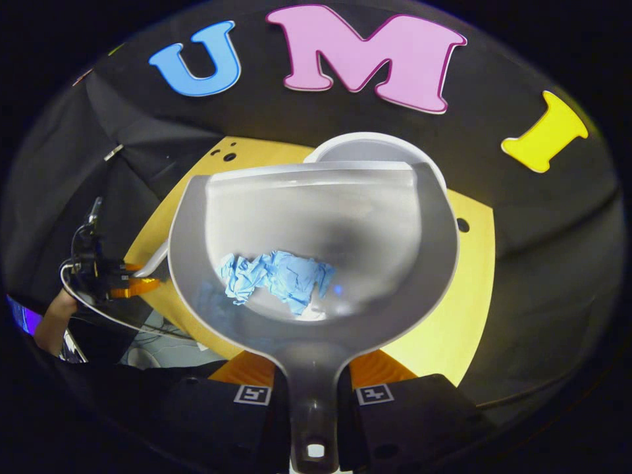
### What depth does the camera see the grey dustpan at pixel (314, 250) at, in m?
0.153

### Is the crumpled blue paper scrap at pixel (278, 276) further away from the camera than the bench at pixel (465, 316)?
no

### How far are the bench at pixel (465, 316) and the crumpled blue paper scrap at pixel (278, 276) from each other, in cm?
54.7

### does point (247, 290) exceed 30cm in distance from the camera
no

